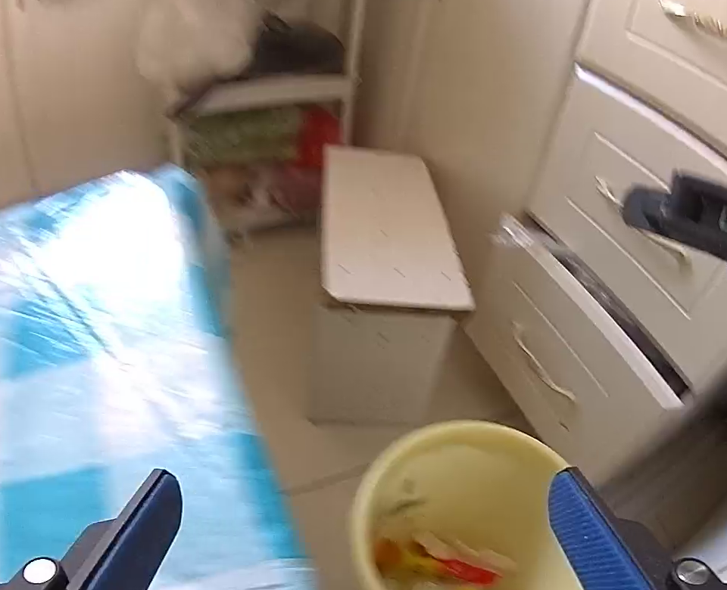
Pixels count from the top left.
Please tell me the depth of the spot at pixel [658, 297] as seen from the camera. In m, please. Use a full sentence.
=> The spot at pixel [658, 297] is at a depth of 0.43m.
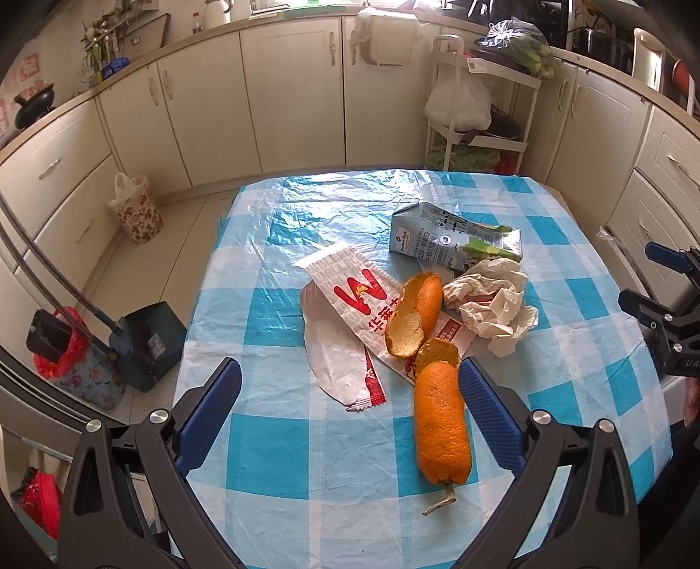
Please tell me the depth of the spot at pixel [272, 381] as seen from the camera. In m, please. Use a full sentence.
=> The spot at pixel [272, 381] is at a depth of 0.18m.
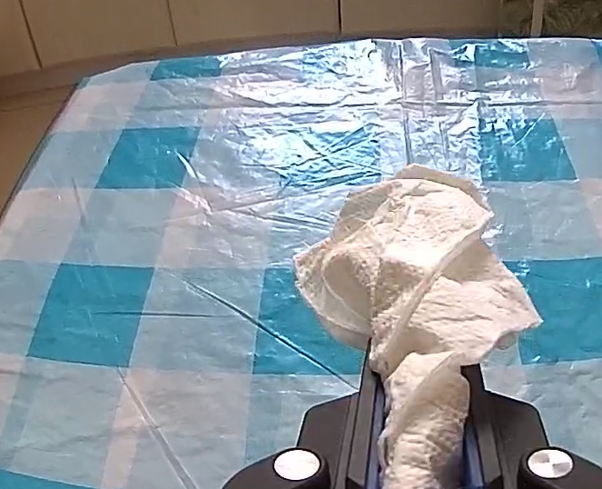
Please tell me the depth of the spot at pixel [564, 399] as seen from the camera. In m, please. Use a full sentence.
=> The spot at pixel [564, 399] is at a depth of 0.20m.
